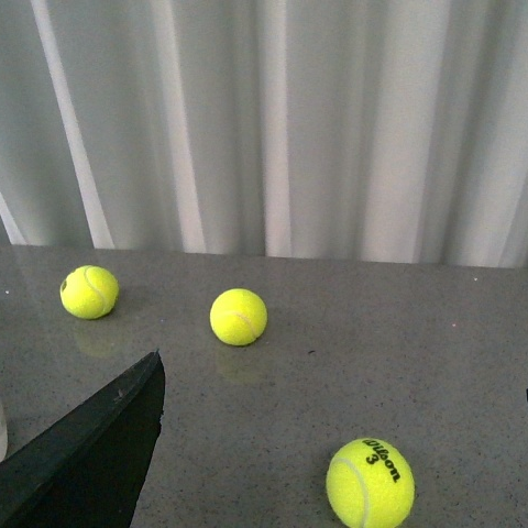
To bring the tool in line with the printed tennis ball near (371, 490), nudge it right.
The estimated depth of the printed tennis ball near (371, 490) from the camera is 301 mm.
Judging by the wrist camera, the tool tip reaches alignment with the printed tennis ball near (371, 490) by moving down.
